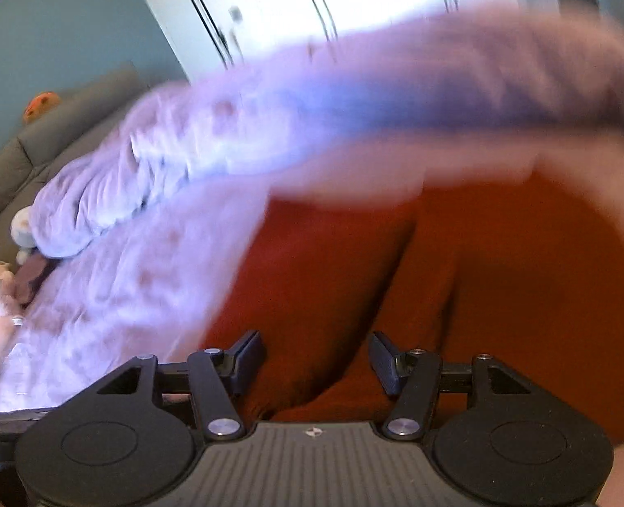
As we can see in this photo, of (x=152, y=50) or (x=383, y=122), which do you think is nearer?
(x=383, y=122)

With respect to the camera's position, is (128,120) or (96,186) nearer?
(96,186)

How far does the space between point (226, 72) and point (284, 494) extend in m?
1.04

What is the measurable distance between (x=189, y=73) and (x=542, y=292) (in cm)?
262.0

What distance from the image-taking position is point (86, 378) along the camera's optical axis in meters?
0.30

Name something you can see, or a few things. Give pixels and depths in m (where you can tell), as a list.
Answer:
- red garment [493,275]: 0.186 m
- grey sofa [43,132]

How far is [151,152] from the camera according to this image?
626mm

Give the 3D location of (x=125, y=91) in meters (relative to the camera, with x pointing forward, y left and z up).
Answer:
(1.363, 1.087, 0.961)

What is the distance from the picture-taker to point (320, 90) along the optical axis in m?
0.44

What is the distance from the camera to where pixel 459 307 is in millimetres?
176

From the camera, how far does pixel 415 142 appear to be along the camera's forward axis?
1.299 feet

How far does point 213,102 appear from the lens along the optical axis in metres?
0.64

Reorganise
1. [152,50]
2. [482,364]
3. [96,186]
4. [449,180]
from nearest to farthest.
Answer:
[482,364] < [449,180] < [96,186] < [152,50]

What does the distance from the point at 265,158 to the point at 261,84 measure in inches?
6.36

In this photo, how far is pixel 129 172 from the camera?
0.64 m

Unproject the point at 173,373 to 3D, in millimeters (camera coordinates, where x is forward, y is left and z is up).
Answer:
(81, 42, -36)

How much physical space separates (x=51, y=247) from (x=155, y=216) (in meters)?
0.45

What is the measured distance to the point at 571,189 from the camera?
0.21 meters
